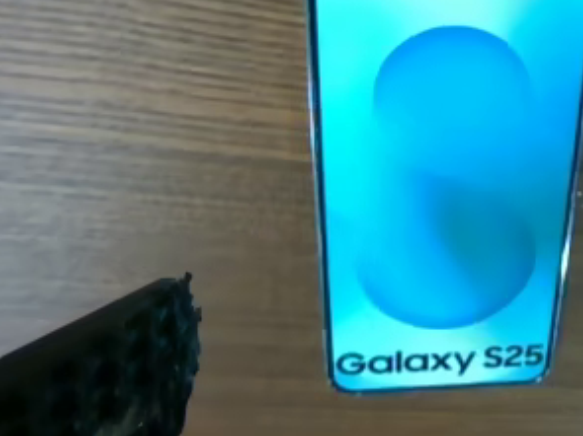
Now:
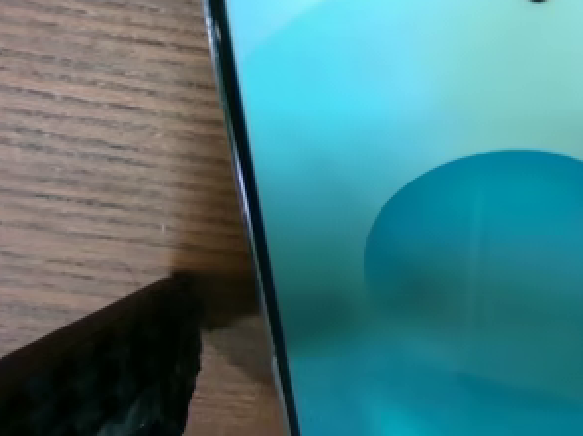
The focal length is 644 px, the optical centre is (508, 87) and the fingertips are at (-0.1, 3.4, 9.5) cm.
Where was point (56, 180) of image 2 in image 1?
[192, 61]
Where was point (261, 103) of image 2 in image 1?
[324, 3]
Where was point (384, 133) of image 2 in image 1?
[388, 17]
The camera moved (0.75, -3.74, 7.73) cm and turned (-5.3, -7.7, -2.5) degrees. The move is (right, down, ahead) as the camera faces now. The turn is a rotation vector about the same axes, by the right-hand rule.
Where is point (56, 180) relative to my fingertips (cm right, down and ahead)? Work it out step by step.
Match in image 1: (192, 61)
Lens distortion: small
Corrected for the turn = (192, 61) rotated by (5.3, 7.7, 2.5) degrees = (294, -7)
Parallax in x = 294 - 56 = 238 px
Pixels from centre = 294 - 508 = -214 px
Depth = (focal length × move right - pixels from centre × move ahead) / parallax = (644 × 0.75 - (-214) × 7.73) / 238 = (483 - (-1654.22)) / 238 = 2137.22 / 238 = 9.0 cm
Right of the camera = (x - centre x) × depth / focal length = (56 - 508) × 9.0 / 644 = -6.3 cm
Down from the camera = (y - centre y) × depth / focal length = (180 - 87) × 9.0 / 644 = 1.3 cm
From the fingertips = (right, down, depth) - fingertips = (-6.3, 1.3, 9.0) - (-0.1, 3.4, 9.5) = (-6.2, -2.1, -0.5) cm
Between the fingers? no
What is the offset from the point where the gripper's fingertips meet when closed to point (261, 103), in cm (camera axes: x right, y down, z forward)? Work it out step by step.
Match in image 1: (324, 3)
Lens distortion: small
Corrected for the turn = (324, 3) rotated by (5.3, 7.7, 2.5) degrees = (417, -61)
Parallax in y = -61 - 103 = -164 px
Pixels from centre = -61 - 87 = -148 px
Depth = (focal length × move down - pixels from centre × move ahead) / parallax = (644 × (-3.74) - (-148) × 7.73) / (-164) = (-2408.56 - (-1144.04)) / (-164) = -1264.52 / (-164) = 7.7 cm
Right of the camera = (x - centre x) × depth / focal length = (261 - 508) × 7.7 / 644 = -3.0 cm
Down from the camera = (y - centre y) × depth / focal length = (103 - 87) × 7.7 / 644 = 0.2 cm
From the fingertips = (right, down, depth) - fingertips = (-3.0, 0.2, 7.7) - (-0.1, 3.4, 9.5) = (-2.9, -3.2, -1.8) cm
Between the fingers? no
